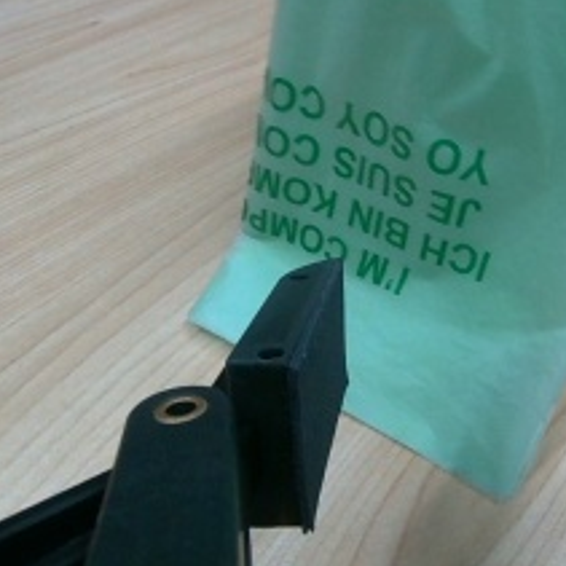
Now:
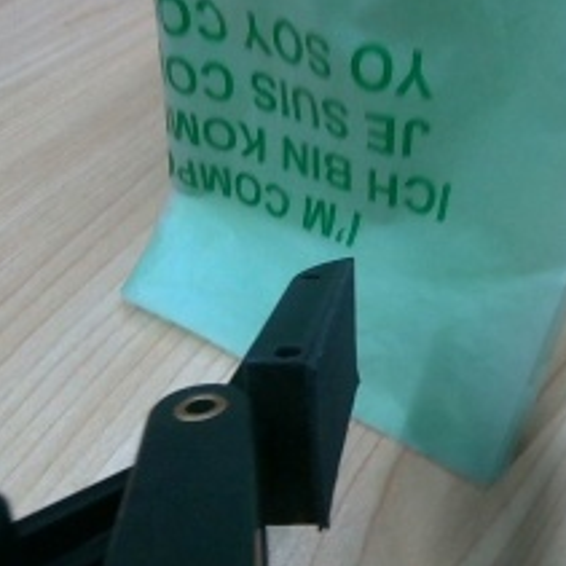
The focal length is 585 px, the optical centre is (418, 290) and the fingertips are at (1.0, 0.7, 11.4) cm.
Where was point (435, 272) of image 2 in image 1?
[470, 321]
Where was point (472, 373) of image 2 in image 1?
[495, 406]
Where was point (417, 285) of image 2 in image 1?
[452, 331]
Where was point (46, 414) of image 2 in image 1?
[118, 414]
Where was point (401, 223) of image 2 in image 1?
[443, 280]
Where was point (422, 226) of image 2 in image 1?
[462, 284]
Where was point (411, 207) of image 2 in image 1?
[454, 268]
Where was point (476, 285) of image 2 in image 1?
[503, 335]
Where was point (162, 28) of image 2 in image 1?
[269, 102]
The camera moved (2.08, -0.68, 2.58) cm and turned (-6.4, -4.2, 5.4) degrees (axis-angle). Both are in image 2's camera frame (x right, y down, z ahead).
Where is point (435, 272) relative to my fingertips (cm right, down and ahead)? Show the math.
In image 1: (470, 321)
Lens distortion: small
With the camera's turn undone = (470, 321) rotated by (6.4, 4.2, -5.4) degrees = (513, 249)
Shift in x = 513 - 435 = 78 px
Pixels from centre = 513 - 418 = 95 px
Depth = (focal length × move right - pixels from centre × move ahead) / shift = (585 × 2.08 - 95 × 2.58) / 78 = (1216.8 - 245.1) / 78 = 971.7 / 78 = 12.5 cm
Right of the camera = (x - centre x) × depth / focal length = (435 - 418) × 12.5 / 585 = 0.4 cm
Down from the camera = (y - centre y) × depth / focal length = (272 - 290) × 12.5 / 585 = -0.4 cm
Offset = (right, down, depth) - fingertips = (0.4, -0.4, 12.5) - (1.0, 0.7, 11.4) = (-0.6, -1.1, 1.1) cm
If I closed now, would that point be between the fingertips? maybe
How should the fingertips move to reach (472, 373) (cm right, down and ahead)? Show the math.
In image 1: (495, 406)
Lens distortion: small
With the camera's turn undone = (495, 406) rotated by (6.4, 4.2, -5.4) degrees = (545, 331)
Shift in x = 545 - 472 = 73 px
Pixels from centre = 545 - 418 = 127 px
Depth = (focal length × move right - pixels from centre × move ahead) / shift = (585 × 2.08 - 127 × 2.58) / 73 = (1216.8 - 327.66) / 73 = 889.14 / 73 = 12.2 cm
Right of the camera = (x - centre x) × depth / focal length = (472 - 418) × 12.2 / 585 = 1.1 cm
Down from the camera = (y - centre y) × depth / focal length = (373 - 290) × 12.2 / 585 = 1.7 cm
Offset = (right, down, depth) - fingertips = (1.1, 1.7, 12.2) - (1.0, 0.7, 11.4) = (0.1, 1.0, 0.8) cm
If I closed now, would that point be between the fingertips? maybe
